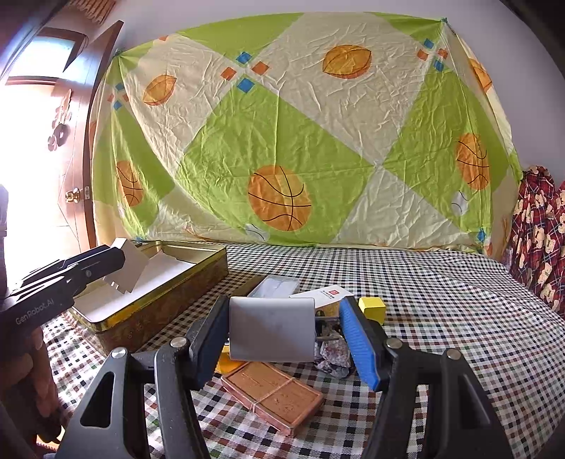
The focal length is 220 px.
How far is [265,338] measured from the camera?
104 mm

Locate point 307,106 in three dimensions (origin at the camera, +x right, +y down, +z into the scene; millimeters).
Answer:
(52, -324, 440)

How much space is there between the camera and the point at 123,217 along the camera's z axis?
23.81 inches

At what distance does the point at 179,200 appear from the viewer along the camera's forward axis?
0.57 m

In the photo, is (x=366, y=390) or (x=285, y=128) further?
(x=285, y=128)

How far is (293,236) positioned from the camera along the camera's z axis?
53.2cm

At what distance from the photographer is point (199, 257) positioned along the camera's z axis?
1.368 feet

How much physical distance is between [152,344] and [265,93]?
554mm

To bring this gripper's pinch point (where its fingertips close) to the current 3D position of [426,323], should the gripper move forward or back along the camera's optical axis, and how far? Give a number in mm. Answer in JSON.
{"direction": "forward", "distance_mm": 91}

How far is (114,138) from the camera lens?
1.698 feet

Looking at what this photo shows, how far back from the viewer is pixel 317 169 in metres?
0.48

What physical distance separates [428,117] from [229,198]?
22.13 inches

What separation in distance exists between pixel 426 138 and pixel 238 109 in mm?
475

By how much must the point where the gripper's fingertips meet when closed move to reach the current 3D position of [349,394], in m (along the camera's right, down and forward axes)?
(0.051, 0.088, 0.012)

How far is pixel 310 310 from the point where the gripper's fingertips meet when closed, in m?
0.02

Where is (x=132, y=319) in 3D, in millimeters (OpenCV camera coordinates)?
(-161, 80, 177)

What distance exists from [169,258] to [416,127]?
2.162 ft

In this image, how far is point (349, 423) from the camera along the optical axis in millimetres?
113

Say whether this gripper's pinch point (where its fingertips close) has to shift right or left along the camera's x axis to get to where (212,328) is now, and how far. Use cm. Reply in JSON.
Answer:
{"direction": "left", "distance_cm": 3.3}

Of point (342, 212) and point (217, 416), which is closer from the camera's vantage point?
point (217, 416)

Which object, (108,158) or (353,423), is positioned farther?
(108,158)

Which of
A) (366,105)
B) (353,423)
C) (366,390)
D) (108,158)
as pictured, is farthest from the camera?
(108,158)

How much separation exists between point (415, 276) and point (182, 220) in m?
0.61

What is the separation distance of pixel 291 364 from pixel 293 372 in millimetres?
10

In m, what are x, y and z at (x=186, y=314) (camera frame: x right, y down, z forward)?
(-0.130, 0.095, 0.256)

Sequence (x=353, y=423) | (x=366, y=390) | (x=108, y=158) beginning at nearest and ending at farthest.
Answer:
(x=353, y=423)
(x=366, y=390)
(x=108, y=158)

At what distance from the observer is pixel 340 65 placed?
0.40m
